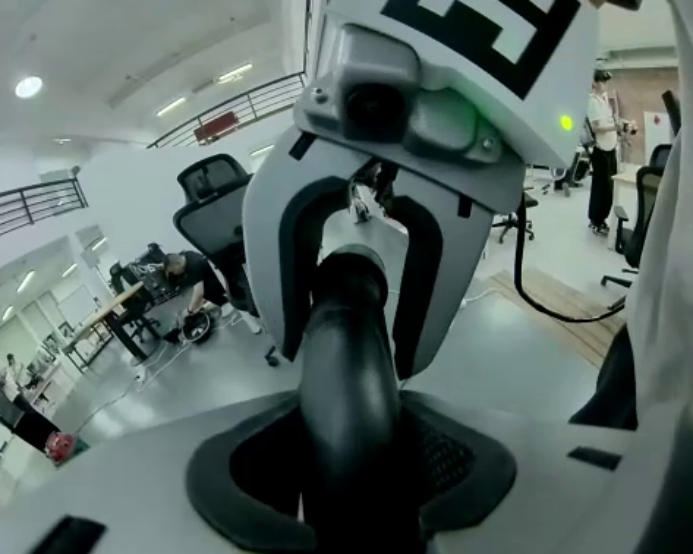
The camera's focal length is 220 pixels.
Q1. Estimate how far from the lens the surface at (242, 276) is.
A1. 1095 mm

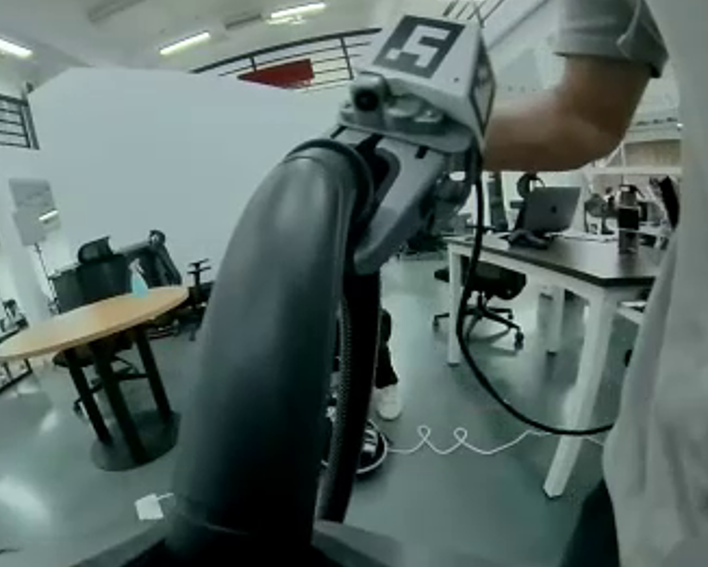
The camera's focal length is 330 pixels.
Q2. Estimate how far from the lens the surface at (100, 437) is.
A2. 1322 mm

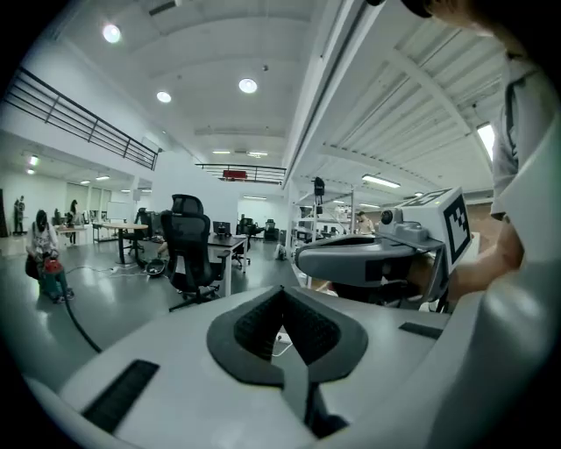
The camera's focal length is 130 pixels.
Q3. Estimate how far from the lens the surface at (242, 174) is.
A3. 6380 mm

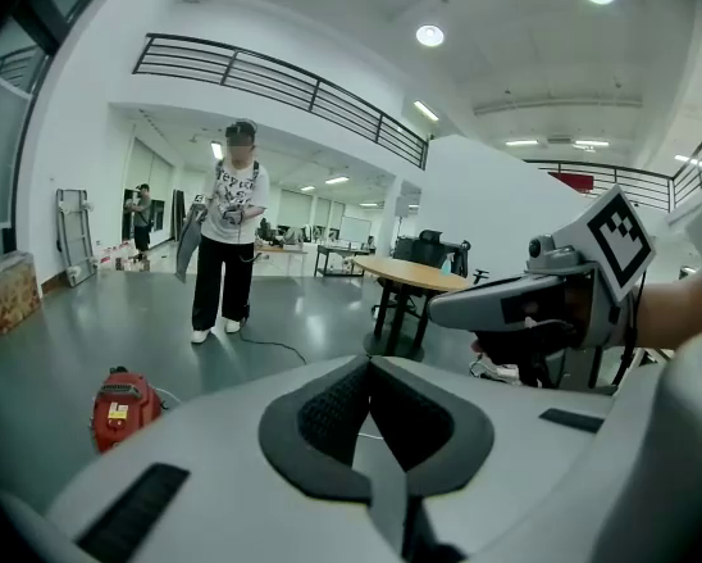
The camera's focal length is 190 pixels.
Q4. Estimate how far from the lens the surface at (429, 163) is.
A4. 4087 mm

